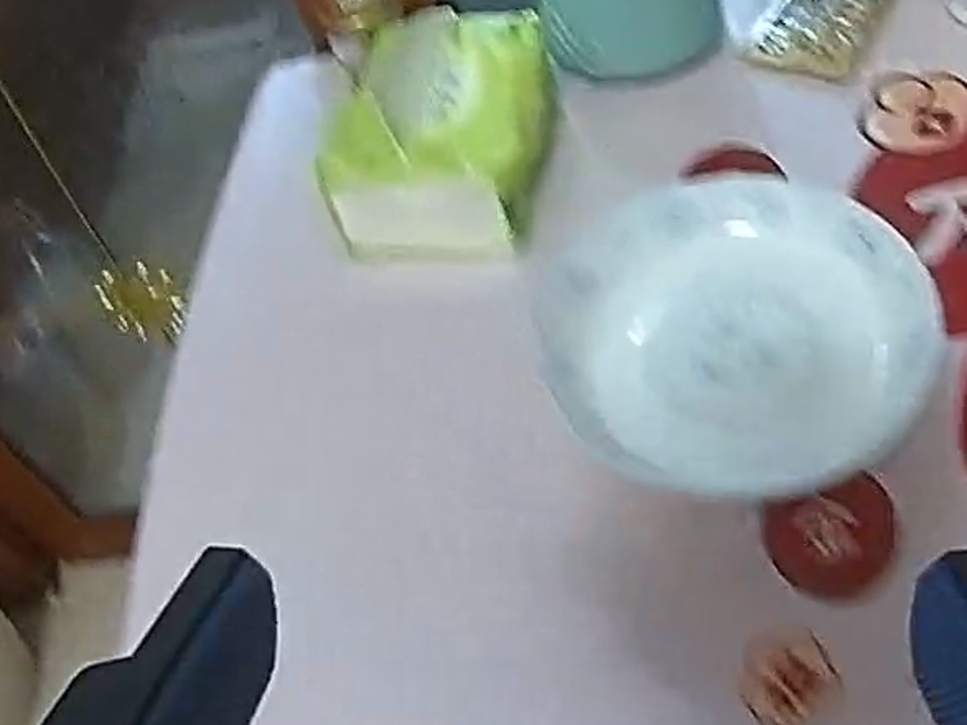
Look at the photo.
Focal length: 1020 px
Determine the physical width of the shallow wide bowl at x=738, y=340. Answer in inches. 6.9 inches
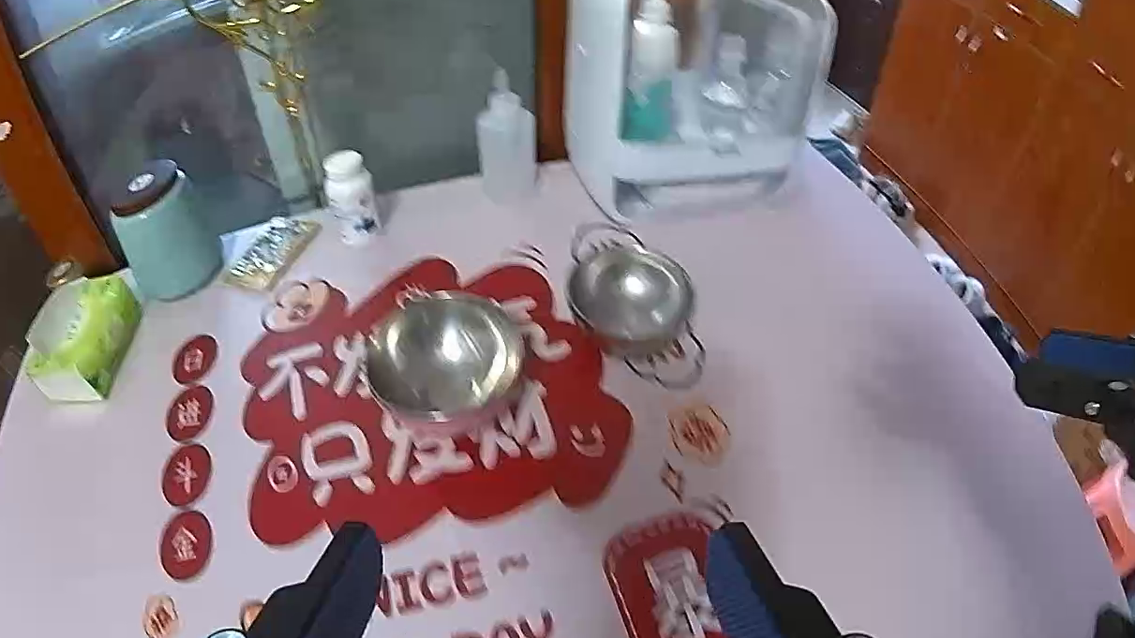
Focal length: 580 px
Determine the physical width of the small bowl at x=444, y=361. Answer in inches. 4.8 inches
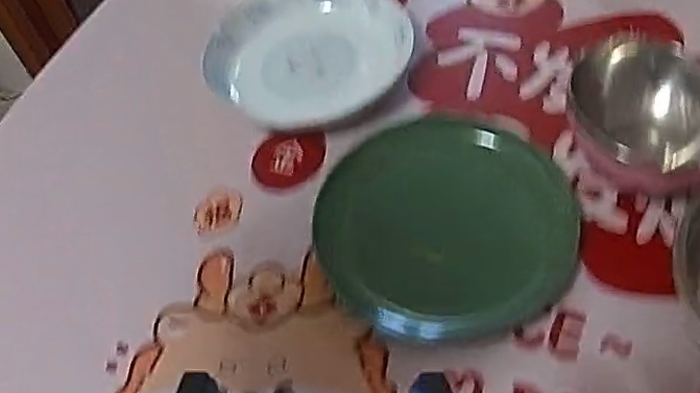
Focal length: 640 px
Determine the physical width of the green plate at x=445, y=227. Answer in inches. 6.8 inches
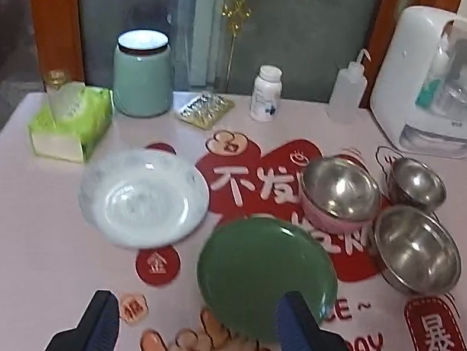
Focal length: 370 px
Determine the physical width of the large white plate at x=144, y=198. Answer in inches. 6.9 inches
